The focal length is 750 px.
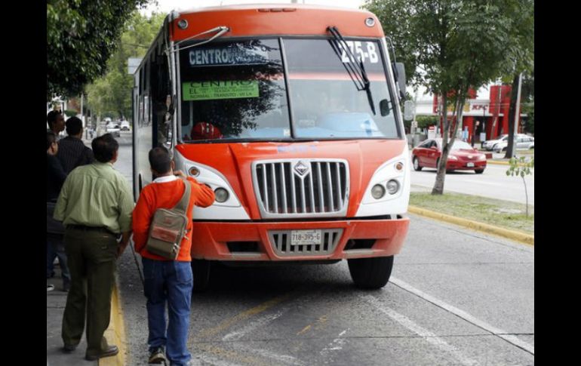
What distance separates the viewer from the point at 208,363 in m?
5.63

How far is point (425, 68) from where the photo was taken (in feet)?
60.4

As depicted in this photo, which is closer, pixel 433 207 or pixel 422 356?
pixel 422 356

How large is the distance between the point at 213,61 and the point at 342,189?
6.42 feet

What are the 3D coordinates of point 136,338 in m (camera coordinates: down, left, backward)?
(1.30, 1.29, -6.25)

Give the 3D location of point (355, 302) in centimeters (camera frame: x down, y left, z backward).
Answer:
(121, -66, -755)

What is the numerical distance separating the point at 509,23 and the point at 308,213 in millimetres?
10764

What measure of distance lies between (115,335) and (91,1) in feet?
13.9

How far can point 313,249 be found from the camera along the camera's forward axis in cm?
704

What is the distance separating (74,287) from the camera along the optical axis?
18.0 ft

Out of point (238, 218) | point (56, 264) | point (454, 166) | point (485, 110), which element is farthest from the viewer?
point (485, 110)

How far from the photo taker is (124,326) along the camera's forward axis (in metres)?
6.61

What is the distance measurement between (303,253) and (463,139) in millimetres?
52611

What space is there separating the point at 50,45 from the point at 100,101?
68.9 meters

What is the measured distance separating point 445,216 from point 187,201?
32.9 feet

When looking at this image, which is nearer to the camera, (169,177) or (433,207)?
(169,177)

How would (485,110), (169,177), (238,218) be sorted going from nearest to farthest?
1. (169,177)
2. (238,218)
3. (485,110)

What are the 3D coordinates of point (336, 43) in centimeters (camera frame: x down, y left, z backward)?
(-148, -49, -793)

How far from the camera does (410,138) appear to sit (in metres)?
54.0

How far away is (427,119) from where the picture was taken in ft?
238

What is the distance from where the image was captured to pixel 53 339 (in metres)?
5.79

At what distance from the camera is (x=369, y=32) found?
8055 millimetres
